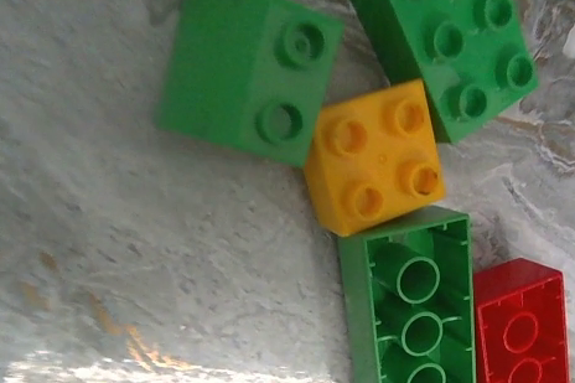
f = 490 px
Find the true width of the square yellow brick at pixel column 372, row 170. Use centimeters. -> Roughly 3.4cm
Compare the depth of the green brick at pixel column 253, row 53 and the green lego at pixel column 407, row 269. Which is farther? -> The green lego
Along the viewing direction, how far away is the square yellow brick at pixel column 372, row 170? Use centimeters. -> Roughly 12.1cm
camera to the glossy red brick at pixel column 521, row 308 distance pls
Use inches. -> Roughly 5.8in
